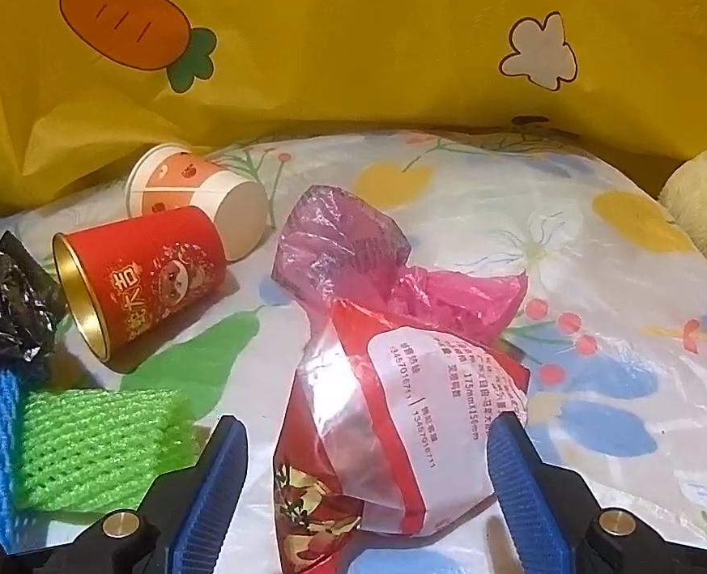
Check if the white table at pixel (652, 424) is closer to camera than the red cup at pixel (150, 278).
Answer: yep
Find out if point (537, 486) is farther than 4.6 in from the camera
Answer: nope
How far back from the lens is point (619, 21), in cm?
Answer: About 32.8 cm.
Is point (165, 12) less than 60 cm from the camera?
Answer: yep
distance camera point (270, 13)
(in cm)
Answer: It's 35.0 cm away.
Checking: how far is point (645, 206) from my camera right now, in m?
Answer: 0.313 m, roughly.
